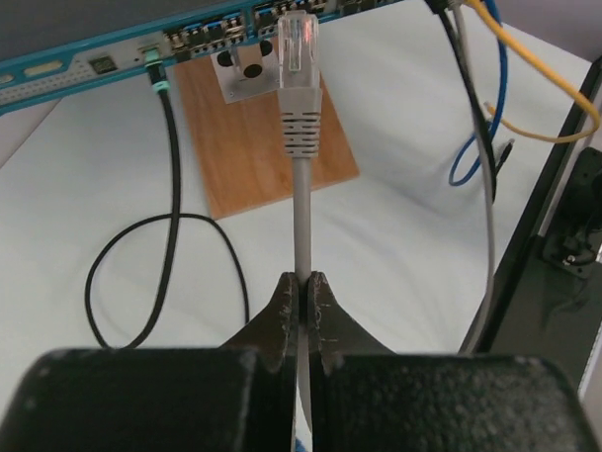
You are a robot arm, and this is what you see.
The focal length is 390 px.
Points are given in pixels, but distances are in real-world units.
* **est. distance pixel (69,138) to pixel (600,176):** 71.5 centimeters
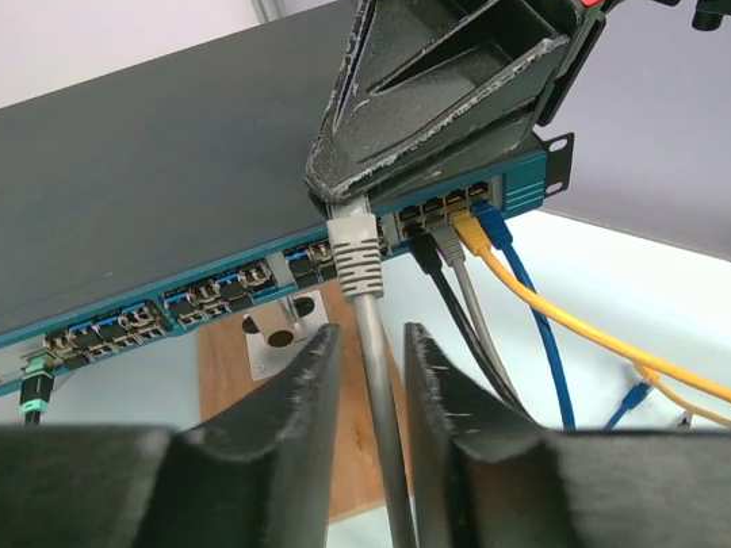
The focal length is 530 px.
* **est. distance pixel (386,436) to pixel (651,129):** 56.7 centimeters
